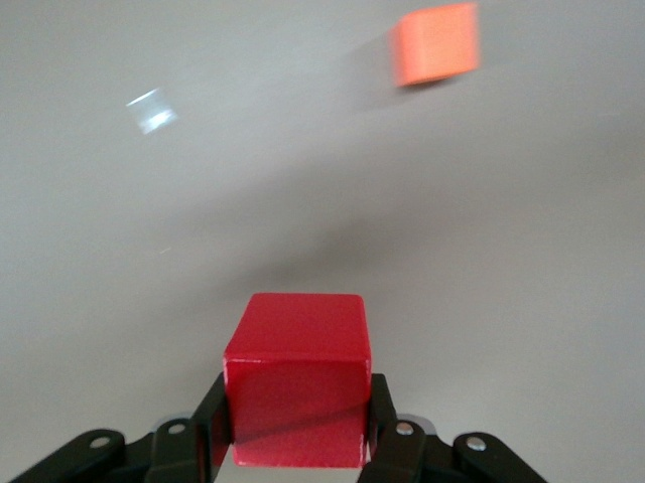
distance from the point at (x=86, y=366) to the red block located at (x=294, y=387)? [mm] ~371 mm
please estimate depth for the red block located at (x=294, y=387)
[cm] ~13.1 cm
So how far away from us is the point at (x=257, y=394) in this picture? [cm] ~13.2 cm
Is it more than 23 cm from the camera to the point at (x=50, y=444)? yes
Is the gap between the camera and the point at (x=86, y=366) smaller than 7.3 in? no
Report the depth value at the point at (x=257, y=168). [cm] ~36.4 cm
